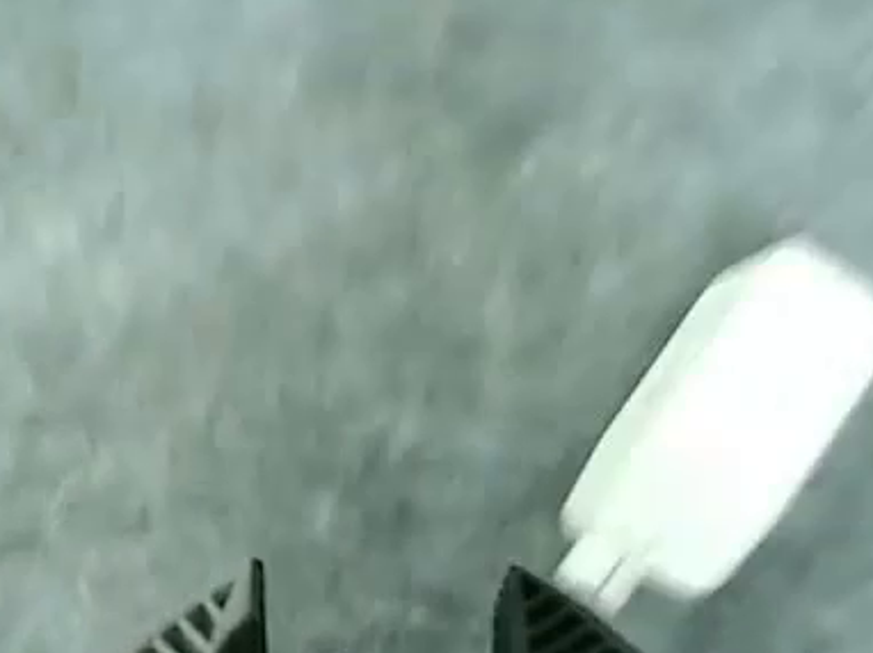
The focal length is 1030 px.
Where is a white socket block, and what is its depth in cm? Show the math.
Location: (739, 423)
Endpoints: (641, 381), (798, 491)
Span in the image = √((798 - 641)² + (491 - 381)²) = 192 px
Actual span ≈ 2.9 cm
Distance from the camera = focal length × actual span / span in the image = 1030 × 2.9 / 192 = 15.6 cm
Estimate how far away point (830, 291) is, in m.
0.15
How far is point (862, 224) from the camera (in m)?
0.17
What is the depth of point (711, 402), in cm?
14.6
